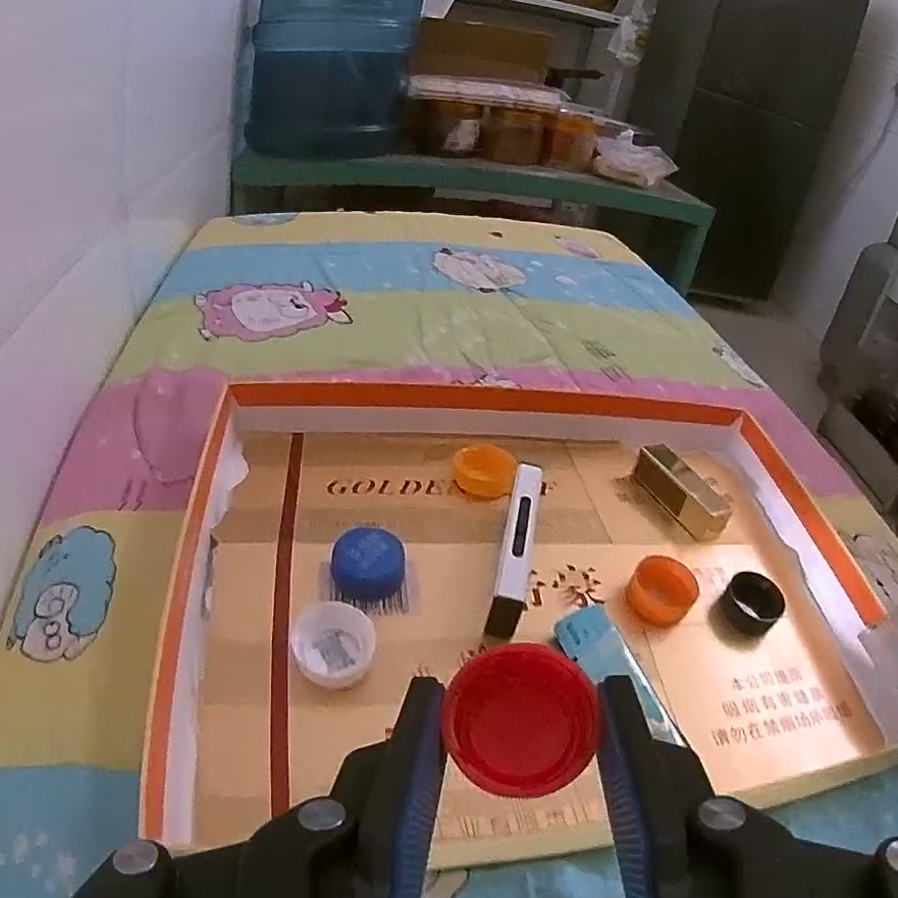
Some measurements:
1. What is the distance between the camera and the red cap located at (x=520, y=717)?
A. 12 centimeters B. 19 centimeters
A. 12 centimeters
2. Ignore everything else; how wide is the blue cap located at (x=369, y=558) (centimetres)? No need to be exact.
3 centimeters
3. Depth of the small orange cap located at (x=482, y=471) from the viewer?
A. 48 centimeters B. 31 centimeters C. 74 centimeters
B. 31 centimeters
4. Of the cartoon-print quilt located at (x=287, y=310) and the light blue pack, which lies nearer to the camera?
A. the cartoon-print quilt B. the light blue pack
B. the light blue pack
5. Could you check which is nearer to the camera, the black cap located at (x=748, y=601) or the white cap located at (x=331, y=642)?
A. the white cap B. the black cap
A. the white cap
